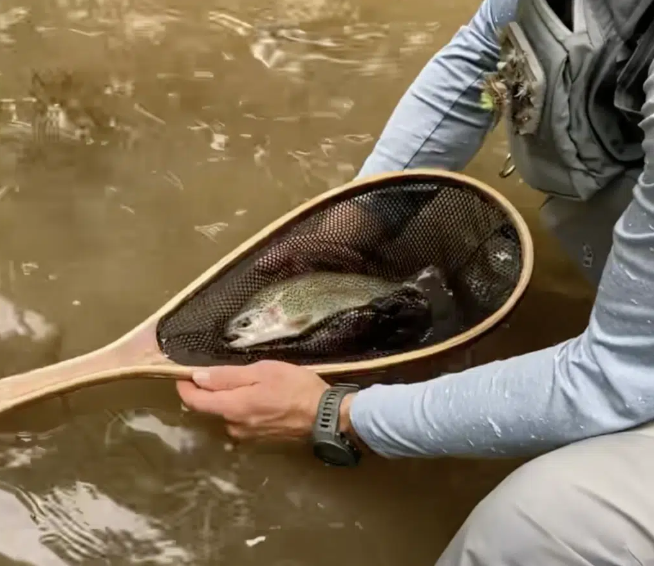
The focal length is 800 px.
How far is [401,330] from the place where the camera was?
1.03 m

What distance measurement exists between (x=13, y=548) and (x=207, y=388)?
0.30m

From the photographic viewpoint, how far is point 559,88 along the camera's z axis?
2.63 feet

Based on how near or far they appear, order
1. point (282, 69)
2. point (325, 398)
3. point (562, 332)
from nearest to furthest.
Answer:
point (325, 398), point (562, 332), point (282, 69)

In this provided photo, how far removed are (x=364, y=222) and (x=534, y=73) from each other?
324 mm

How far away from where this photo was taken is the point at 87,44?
1457mm

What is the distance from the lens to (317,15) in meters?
1.57

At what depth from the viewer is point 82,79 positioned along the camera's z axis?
4.58 feet

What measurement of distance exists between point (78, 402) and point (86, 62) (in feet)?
2.25

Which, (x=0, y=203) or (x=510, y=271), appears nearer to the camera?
(x=510, y=271)

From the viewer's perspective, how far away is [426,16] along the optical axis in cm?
159

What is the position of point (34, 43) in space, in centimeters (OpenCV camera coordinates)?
(-53, -43, 144)

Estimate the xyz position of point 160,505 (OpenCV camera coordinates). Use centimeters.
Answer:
(-21, 28, 98)

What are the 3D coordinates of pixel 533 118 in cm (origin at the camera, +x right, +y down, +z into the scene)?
(22, -17, 84)

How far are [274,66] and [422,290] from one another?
2.07 feet

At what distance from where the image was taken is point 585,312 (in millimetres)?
1206

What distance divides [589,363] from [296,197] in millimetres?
705

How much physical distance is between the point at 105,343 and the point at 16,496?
229 millimetres

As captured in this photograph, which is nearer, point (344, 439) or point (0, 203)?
point (344, 439)

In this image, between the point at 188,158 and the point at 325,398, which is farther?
the point at 188,158

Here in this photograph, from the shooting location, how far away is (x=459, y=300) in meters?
1.05

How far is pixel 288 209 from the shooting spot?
1.28 meters

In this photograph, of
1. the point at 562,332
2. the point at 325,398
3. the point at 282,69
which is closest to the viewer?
the point at 325,398
